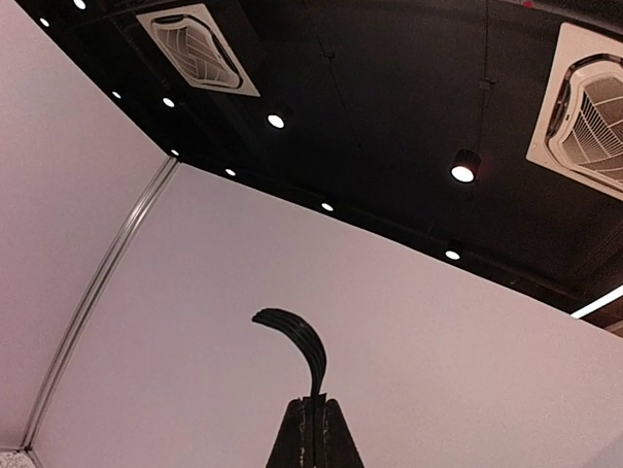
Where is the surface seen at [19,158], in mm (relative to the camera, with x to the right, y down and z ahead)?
(-594, -153, 530)

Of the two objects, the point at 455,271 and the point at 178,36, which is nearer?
the point at 455,271

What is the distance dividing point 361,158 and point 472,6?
2.413 m

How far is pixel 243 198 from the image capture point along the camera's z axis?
0.748m

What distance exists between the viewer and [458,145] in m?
2.951

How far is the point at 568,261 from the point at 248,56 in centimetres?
379.7

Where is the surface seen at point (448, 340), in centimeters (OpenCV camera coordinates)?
(21.3, 16.6, 50.2)

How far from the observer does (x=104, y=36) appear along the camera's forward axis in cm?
307.3

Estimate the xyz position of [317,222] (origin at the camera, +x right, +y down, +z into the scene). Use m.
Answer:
(0.012, -0.022, 0.663)

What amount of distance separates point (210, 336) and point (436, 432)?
0.440m

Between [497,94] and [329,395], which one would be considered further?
[497,94]

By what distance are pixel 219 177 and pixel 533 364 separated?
0.740 metres

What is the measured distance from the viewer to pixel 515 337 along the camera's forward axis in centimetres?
46.9

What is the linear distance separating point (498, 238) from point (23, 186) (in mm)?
4240

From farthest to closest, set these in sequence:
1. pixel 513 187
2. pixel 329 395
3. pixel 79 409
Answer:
pixel 513 187
pixel 79 409
pixel 329 395

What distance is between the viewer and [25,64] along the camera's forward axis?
1.536 ft

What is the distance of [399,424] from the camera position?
0.474m

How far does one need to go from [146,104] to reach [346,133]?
8.314ft

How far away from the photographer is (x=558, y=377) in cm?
42.0

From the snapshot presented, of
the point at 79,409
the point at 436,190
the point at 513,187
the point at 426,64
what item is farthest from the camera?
the point at 436,190

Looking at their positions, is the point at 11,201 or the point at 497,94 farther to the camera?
the point at 497,94

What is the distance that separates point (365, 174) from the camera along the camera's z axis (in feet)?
13.855

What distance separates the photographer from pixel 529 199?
2.930 meters
